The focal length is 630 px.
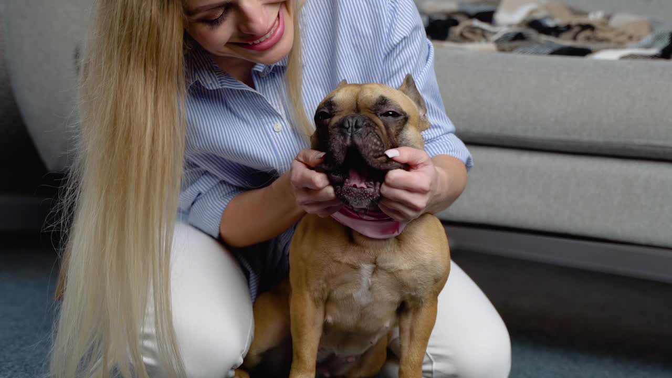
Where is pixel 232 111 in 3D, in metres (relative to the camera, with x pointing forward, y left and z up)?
(1.17, 0.19, 0.15)

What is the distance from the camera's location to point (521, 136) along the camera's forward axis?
5.34ft

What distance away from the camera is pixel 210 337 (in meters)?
1.10

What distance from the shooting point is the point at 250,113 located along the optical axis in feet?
3.84

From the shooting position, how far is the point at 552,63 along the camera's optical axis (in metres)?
1.67

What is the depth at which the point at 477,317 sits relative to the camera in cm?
123

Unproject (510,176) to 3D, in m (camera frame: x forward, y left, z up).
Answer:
(1.64, -0.46, 0.03)

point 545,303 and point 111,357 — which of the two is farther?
point 545,303

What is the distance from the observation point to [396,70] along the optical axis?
47.4 inches

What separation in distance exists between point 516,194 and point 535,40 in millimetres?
668

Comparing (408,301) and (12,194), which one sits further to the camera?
(12,194)

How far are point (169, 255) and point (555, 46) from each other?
1.39 meters

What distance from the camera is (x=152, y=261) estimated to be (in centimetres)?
108

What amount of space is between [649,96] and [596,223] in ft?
1.09

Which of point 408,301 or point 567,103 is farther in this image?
point 567,103

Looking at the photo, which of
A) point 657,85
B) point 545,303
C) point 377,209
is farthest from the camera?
point 545,303

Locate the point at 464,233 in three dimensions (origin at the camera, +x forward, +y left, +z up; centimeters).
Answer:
(175, -36, -12)

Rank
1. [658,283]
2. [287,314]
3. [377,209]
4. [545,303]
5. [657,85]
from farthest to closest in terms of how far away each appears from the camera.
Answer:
[658,283]
[545,303]
[657,85]
[287,314]
[377,209]

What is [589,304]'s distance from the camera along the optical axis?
201 cm

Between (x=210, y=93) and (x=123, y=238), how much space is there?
1.02 ft

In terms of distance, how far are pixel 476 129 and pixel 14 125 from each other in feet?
5.35

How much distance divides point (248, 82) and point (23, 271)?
131cm

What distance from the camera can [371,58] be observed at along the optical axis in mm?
1215
